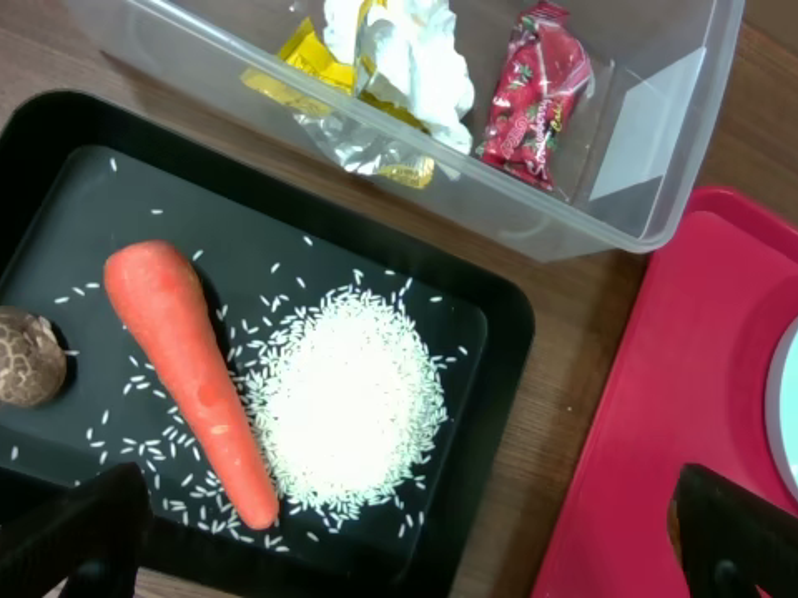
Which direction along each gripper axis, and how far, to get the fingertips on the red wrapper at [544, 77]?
3.1 inches to the right; 2.0 inches up; 10.9 inches forward
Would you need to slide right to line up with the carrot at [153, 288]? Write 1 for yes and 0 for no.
0
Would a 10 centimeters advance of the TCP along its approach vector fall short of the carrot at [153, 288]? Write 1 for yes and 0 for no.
1
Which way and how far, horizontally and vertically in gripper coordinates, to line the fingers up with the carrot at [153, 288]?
4.6 inches to the left; 1.2 inches down
